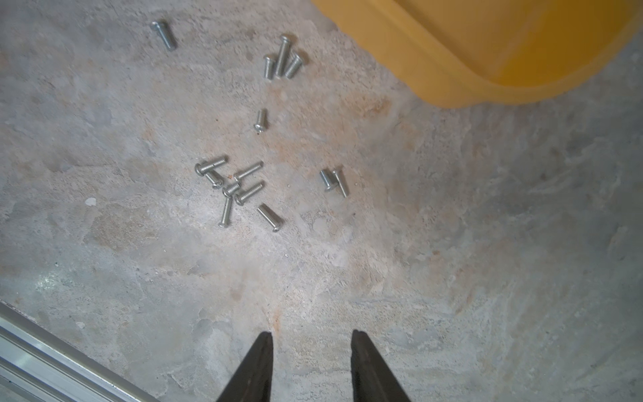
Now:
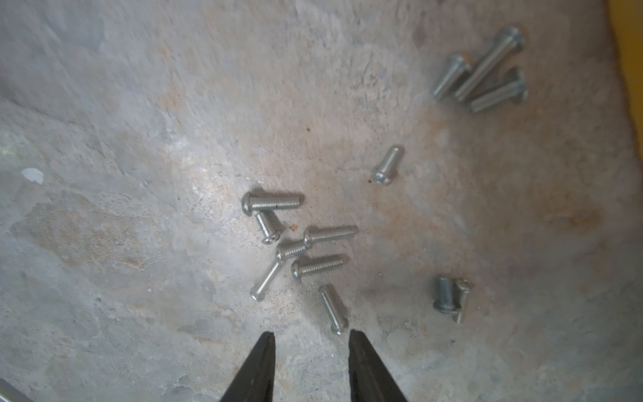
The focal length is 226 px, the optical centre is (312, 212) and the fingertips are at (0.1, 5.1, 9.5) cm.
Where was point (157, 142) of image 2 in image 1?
[147, 157]
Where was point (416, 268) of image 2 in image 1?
[306, 173]
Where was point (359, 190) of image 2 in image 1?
[255, 141]
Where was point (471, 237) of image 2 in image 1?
[327, 142]
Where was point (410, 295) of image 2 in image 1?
[312, 192]
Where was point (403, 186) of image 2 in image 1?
[276, 128]
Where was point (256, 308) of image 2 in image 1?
[228, 238]
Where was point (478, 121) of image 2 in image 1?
[296, 80]
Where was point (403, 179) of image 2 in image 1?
[274, 125]
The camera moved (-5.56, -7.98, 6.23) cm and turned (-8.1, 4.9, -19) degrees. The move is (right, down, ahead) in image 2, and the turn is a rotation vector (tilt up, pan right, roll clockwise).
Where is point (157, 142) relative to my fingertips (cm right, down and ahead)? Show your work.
In image 1: (147, 157)
Lens distortion: small
Corrected for the turn = (147, 157) rotated by (8.1, -4.9, 19) degrees = (140, 54)
Disparity in y = 54 − 142 = -88 px
Pixels from centre = 54 − 212 = -158 px
Depth = (focal length × move down − pixels from centre × move ahead) / disparity = (226 × (-7.98) − (-158) × 6.23) / (-88) = (-1803.48 − (-984.34)) / (-88) = -819.14 / (-88) = 9.3 cm
Right of the camera ≈ -6.3 cm
Down from the camera ≈ -2.7 cm
Offset = (right, down, depth) − fingertips = (-6.3, -2.7, 9.3) − (0.1, 5.1, 9.5) = (-6.4, -7.8, -0.2) cm
Would the fingertips close on that exact spot? no
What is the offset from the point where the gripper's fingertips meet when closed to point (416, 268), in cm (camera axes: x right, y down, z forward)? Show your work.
In image 1: (306, 173)
Lens distortion: small
Corrected for the turn = (306, 173) rotated by (8.1, -4.9, 19) degrees = (305, 136)
Disparity in y = 136 − 268 = -132 px
Pixels from centre = 136 − 212 = -76 px
Depth = (focal length × move down − pixels from centre × move ahead) / disparity = (226 × (-7.98) − (-76) × 6.23) / (-132) = (-1803.48 − (-473.48)) / (-132) = -1330 / (-132) = 10.1 cm
Right of the camera ≈ 4.7 cm
Down from the camera ≈ 2.3 cm
Offset = (right, down, depth) − fingertips = (4.7, 2.3, 10.1) − (0.1, 5.1, 9.5) = (4.6, -2.8, 0.6) cm
Would the fingertips close on that exact spot? no
